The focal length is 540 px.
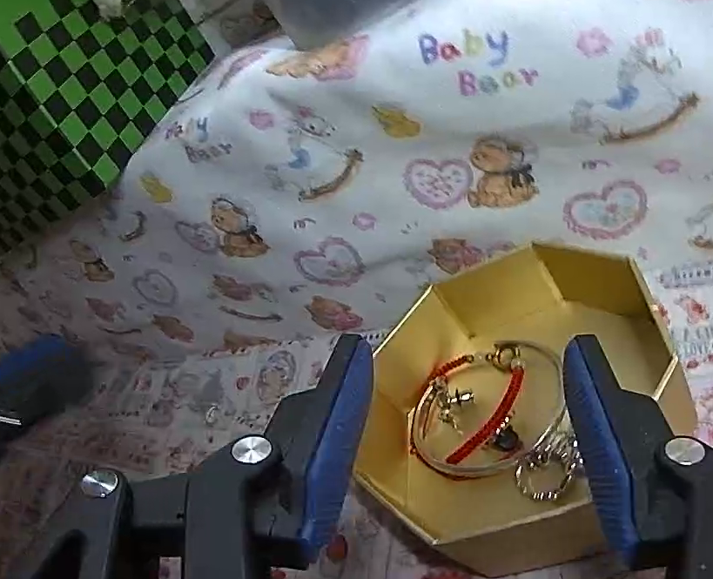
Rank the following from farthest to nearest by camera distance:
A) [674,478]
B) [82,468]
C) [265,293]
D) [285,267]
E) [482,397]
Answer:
[82,468]
[265,293]
[285,267]
[482,397]
[674,478]

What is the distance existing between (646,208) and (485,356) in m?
0.095

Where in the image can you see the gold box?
(631,310)

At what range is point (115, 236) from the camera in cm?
29.5

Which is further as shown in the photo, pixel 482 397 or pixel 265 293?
pixel 265 293

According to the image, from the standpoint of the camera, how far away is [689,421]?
0.488 ft

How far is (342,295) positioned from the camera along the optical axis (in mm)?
280

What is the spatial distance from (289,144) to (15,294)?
0.336 m

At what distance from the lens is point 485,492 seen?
7.46 inches

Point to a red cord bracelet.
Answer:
[469,420]

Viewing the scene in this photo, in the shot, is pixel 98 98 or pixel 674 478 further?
pixel 98 98

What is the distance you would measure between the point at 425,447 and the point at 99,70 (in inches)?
9.28

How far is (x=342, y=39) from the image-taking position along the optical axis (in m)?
0.189

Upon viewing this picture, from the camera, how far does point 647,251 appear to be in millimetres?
212

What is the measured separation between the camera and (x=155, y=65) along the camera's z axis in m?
0.268

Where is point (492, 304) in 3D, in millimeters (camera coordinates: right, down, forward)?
(60, 7, 233)

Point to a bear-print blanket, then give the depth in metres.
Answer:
(688, 41), 0.133 metres

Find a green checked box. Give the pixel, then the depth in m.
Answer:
(51,110), 0.208 m

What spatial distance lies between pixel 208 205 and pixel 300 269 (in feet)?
0.186

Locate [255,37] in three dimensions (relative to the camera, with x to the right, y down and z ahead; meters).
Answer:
(-0.067, -0.147, 0.294)

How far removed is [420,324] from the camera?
0.763 feet
